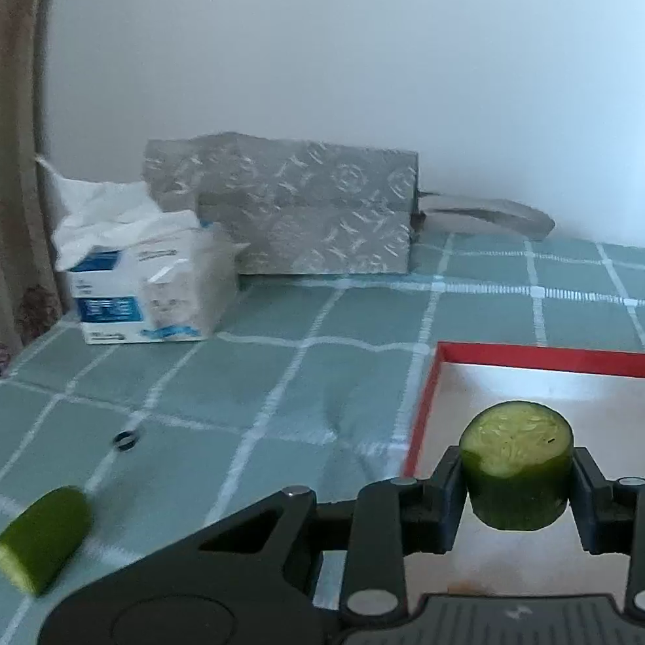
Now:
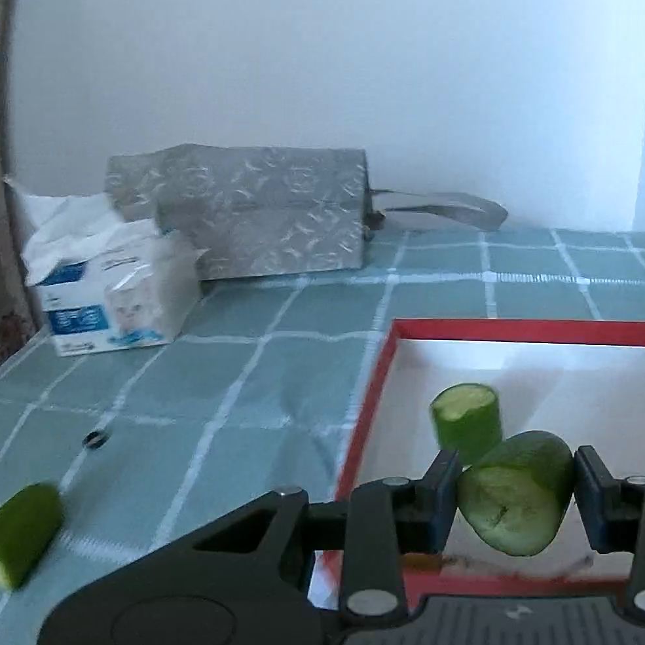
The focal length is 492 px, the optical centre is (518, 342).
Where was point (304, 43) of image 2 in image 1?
[353, 34]
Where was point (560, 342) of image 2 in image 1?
[611, 371]
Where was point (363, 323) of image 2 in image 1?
[409, 333]
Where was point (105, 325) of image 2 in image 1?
[137, 317]
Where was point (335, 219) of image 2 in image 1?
[382, 220]
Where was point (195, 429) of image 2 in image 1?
[232, 438]
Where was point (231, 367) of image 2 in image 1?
[270, 372]
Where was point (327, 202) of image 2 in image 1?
[375, 202]
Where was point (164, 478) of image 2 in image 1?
[199, 488]
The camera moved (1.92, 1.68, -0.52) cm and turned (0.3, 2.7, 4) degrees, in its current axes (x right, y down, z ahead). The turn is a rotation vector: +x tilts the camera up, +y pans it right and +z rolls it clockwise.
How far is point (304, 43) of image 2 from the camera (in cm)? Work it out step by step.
In image 1: (353, 34)
Lens distortion: too large to triangulate
Depth ≈ 57.9 cm
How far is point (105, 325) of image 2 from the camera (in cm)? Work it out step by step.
In image 1: (137, 317)
Lens distortion: too large to triangulate
Depth ≈ 28.7 cm
